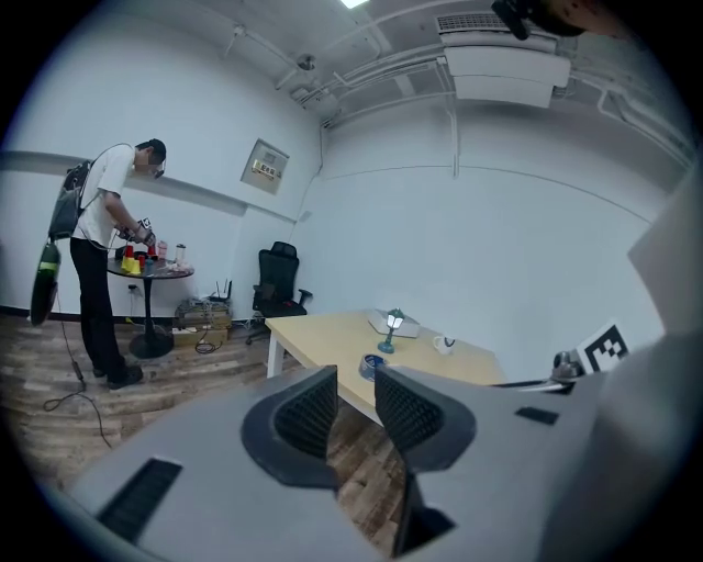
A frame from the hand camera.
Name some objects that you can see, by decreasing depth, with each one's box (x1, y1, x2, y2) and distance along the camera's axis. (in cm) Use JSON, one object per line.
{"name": "black office chair", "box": [246, 241, 312, 345], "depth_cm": 188.8}
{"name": "white mug", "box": [433, 336, 456, 355], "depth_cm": 72.7}
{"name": "green lantern lamp", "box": [378, 308, 404, 353], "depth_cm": 63.6}

